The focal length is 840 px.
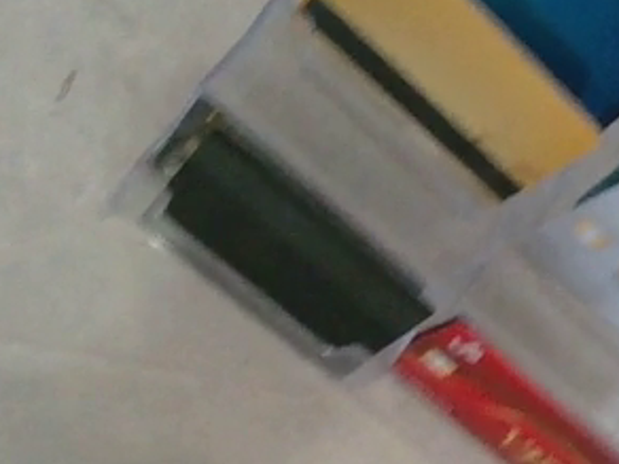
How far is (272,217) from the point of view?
25.7 centimetres

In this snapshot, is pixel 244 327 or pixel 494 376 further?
pixel 244 327

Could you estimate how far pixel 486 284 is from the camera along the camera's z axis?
0.319 m

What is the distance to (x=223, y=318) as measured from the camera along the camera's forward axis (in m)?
0.285

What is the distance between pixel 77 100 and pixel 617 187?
6.78 inches

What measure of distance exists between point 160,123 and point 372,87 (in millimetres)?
79

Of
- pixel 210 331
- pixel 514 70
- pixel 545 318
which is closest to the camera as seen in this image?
pixel 514 70

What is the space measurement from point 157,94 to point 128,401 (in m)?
0.102

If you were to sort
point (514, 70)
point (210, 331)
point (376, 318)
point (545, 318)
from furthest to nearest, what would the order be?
point (545, 318), point (210, 331), point (376, 318), point (514, 70)

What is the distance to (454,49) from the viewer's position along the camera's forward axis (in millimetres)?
236

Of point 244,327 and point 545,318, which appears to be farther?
point 545,318

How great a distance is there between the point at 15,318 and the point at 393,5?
0.146 metres

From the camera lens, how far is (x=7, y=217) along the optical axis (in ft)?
0.887

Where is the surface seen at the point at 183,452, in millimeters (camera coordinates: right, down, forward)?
(-40, 71, 272)

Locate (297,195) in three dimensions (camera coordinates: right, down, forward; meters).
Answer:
(-0.003, -0.010, 0.247)

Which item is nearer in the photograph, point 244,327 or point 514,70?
point 514,70

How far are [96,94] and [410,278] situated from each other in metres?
0.120

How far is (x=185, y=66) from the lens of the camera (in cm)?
29.7

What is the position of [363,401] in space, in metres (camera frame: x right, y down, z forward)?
(0.019, 0.060, 0.294)

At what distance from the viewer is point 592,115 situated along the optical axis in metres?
0.233

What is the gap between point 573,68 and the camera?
0.230 m

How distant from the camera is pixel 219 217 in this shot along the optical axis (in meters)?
0.263

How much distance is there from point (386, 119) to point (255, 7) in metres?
0.086
